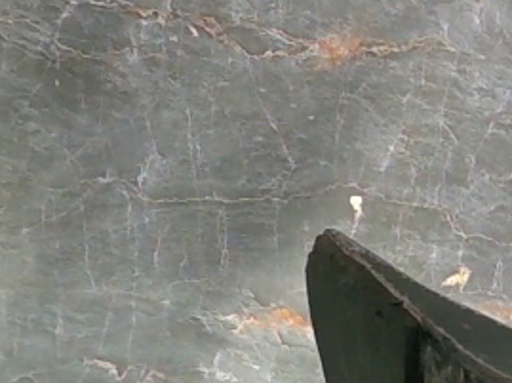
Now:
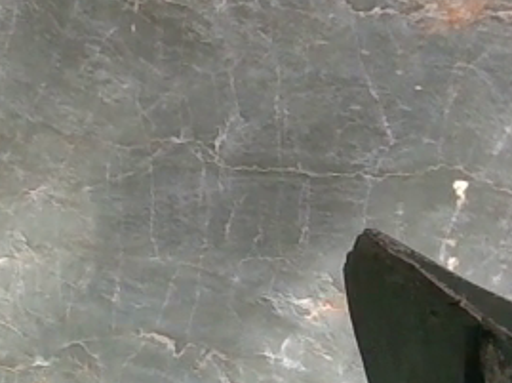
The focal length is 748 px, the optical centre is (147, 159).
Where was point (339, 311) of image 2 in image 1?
[262, 323]
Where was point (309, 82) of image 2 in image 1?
[216, 120]
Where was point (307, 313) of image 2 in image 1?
[234, 327]
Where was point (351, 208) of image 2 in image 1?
[263, 229]
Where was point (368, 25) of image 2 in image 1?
[262, 66]
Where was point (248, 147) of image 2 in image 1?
[167, 181]
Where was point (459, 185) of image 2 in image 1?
[355, 200]
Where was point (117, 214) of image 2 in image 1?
[54, 252]
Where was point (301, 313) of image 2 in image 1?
[228, 328]
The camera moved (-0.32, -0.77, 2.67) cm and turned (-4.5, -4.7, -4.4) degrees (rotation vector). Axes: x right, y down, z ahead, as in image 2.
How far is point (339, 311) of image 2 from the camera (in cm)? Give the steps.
Match in image 1: (262, 323)
Lens distortion: small
Corrected for the turn = (262, 323) rotated by (4.5, 4.7, 4.4) degrees = (313, 275)
Disparity in y = 275 - 311 = -36 px
Pixels from centre = 275 - 159 = 116 px
Depth = (focal length * move down - pixels from centre * move ahead) / disparity = (748 * (-0.77) - 116 * 2.67) / (-36) = (-575.96 - 309.72) / (-36) = -885.68 / (-36) = 24.6 cm
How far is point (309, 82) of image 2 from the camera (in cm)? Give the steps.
Match in image 1: (216, 120)
Lens distortion: small
Corrected for the turn = (216, 120) rotated by (4.5, 4.7, 4.4) degrees = (284, 68)
Disparity in x = 284 - 309 = -25 px
Pixels from centre = 284 - 147 = 137 px
Depth = (focal length * move right - pixels from centre * move ahead) / disparity = (748 * (-0.32) - 137 * 2.67) / (-25) = (-239.36 - 365.79) / (-25) = -605.15 / (-25) = 24.2 cm
